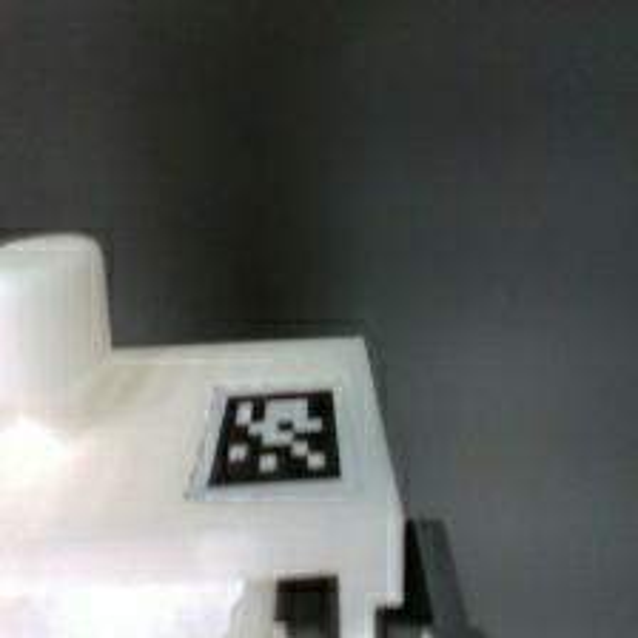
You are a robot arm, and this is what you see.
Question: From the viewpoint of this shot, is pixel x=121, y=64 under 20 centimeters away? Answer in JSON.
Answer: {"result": true}

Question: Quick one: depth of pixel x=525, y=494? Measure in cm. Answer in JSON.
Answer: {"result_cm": 16.8}

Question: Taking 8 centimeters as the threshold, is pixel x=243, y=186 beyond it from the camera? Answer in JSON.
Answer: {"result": true}

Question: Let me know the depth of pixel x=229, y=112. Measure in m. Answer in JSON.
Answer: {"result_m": 0.141}

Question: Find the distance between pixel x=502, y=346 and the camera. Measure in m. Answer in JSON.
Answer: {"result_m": 0.155}

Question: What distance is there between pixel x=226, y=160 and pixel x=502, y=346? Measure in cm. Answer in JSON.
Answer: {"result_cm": 9.9}

